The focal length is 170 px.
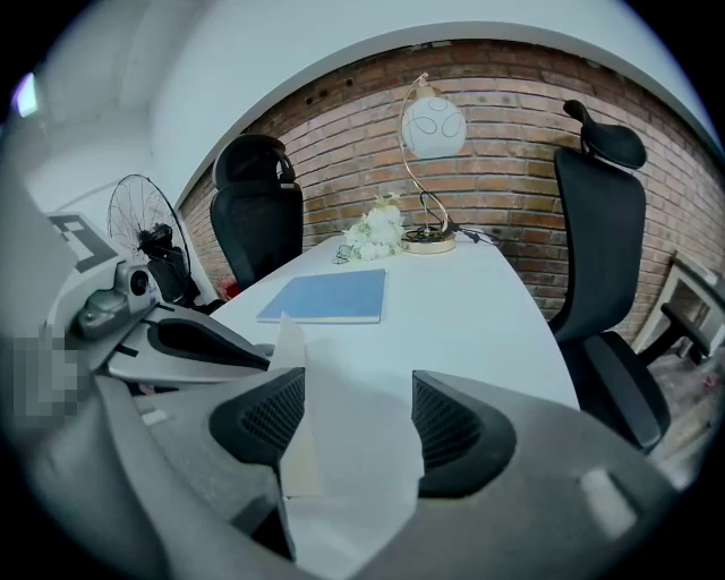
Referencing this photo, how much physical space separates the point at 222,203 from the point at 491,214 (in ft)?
2.64

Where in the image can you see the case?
(341,477)

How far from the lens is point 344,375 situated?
0.16 metres

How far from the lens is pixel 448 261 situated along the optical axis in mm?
341

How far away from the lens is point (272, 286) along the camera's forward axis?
40.4cm

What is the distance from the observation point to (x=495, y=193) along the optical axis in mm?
449

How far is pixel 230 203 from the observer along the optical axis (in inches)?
12.72

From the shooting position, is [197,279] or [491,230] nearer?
[491,230]

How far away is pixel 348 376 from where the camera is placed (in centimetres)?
16.2

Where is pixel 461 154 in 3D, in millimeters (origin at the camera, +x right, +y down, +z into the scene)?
(353, -448, 437)

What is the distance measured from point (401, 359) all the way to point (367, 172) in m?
0.69

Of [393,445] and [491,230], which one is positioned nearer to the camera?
[393,445]

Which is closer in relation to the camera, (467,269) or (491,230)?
(467,269)

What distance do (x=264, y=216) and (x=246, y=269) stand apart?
6.65 inches

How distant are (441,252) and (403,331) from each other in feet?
0.89

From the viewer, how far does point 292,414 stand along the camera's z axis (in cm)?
7.6

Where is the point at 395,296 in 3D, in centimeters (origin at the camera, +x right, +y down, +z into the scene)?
(6.3, 1.3, 27.0)

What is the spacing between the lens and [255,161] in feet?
1.38
